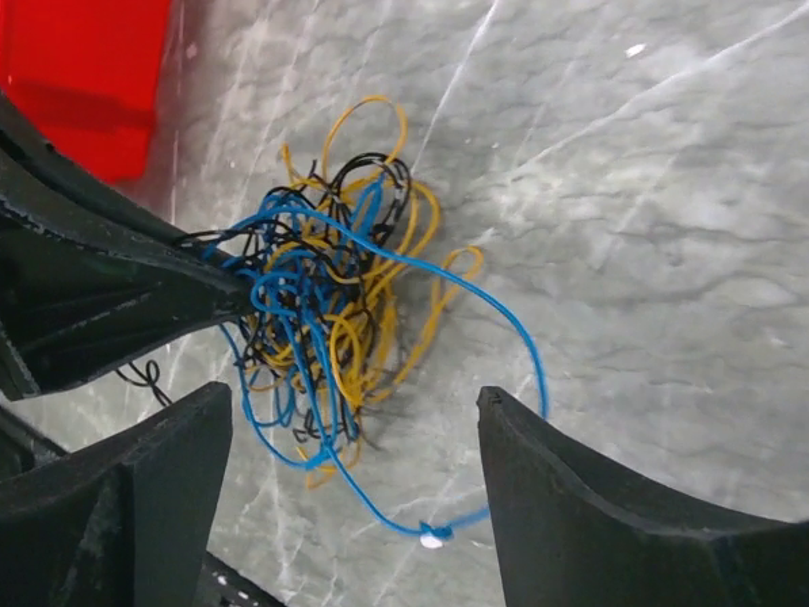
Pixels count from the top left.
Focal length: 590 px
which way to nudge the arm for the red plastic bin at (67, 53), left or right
Looks like left.

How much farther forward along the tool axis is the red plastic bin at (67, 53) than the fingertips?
The red plastic bin at (67, 53): 0.168 m.

